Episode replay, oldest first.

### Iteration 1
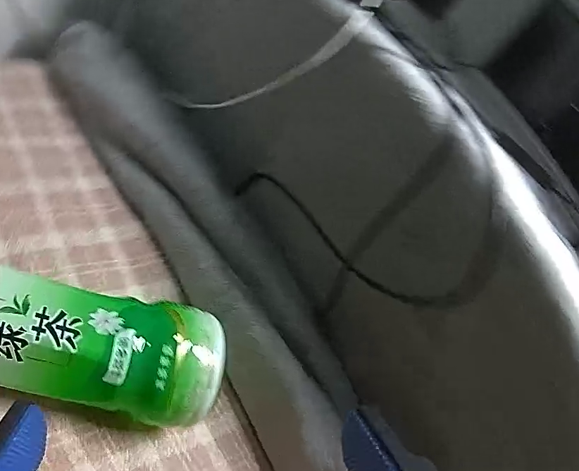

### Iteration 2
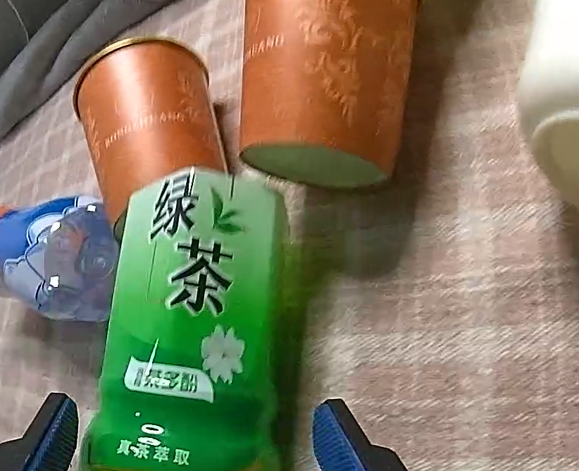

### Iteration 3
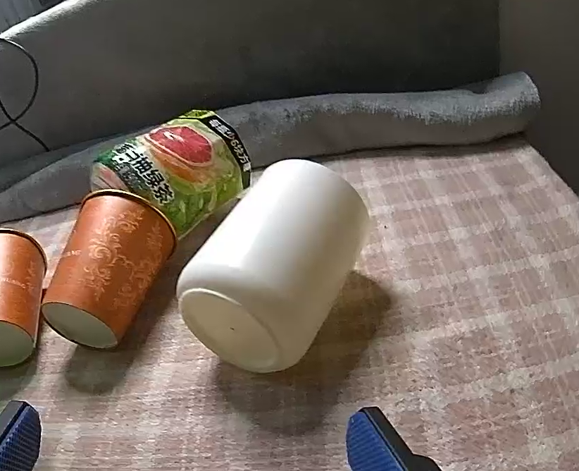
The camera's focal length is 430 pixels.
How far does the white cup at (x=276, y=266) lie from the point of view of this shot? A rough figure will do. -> Approximately 0.18 metres.
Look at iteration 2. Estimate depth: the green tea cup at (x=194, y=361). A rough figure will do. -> Approximately 0.10 metres.
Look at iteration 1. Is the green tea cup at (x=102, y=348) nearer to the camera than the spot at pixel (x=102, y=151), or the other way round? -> The green tea cup at (x=102, y=348).
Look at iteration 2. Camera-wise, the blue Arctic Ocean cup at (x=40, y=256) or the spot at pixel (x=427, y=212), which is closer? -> The spot at pixel (x=427, y=212).
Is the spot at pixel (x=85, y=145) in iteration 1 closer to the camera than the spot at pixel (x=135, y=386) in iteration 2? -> Nope.
